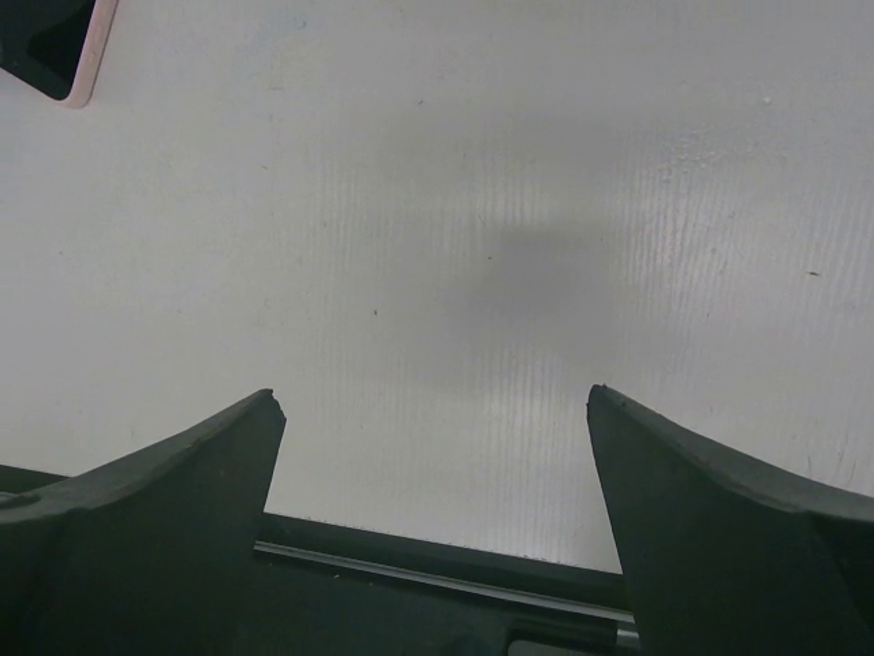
remaining gripper advance to the pink phone case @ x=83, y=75 (inches) = 9.5
sideways move to the pink phone case (inches; count right as positive) = -8.3
